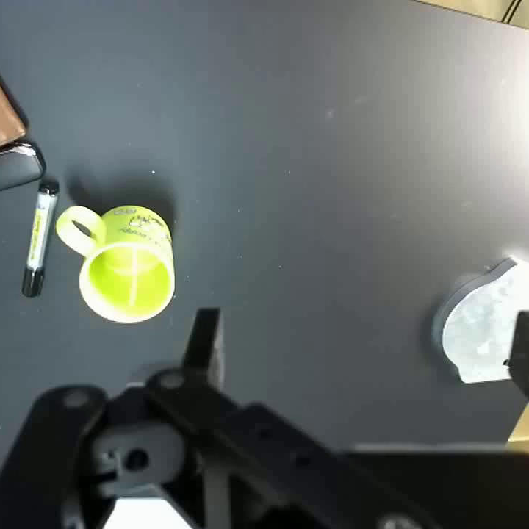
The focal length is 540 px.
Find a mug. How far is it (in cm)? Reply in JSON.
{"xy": [128, 270], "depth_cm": 55.7}
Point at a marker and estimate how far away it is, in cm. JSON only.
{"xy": [33, 280], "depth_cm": 57.2}
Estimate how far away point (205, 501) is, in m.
0.100
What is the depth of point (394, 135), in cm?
59.0
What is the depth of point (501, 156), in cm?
62.8
